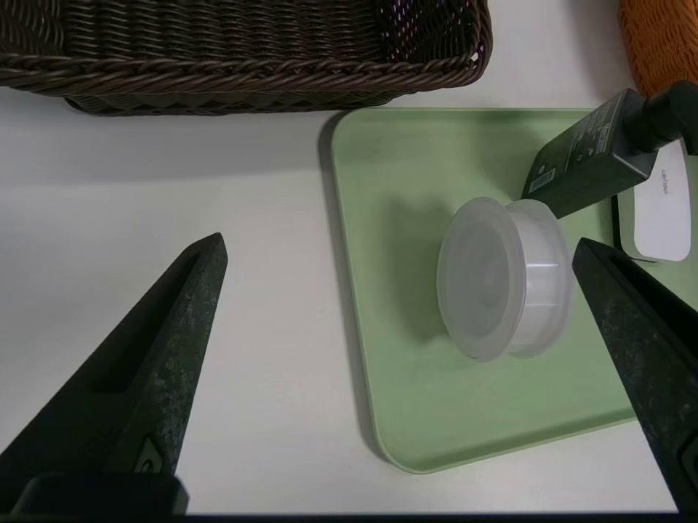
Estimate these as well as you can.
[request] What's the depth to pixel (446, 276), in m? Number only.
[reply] 0.339
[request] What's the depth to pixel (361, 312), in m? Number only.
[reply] 0.333
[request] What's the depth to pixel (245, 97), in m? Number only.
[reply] 0.314
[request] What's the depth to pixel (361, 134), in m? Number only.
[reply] 0.367
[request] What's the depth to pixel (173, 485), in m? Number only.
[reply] 0.059
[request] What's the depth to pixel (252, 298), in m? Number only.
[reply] 0.321
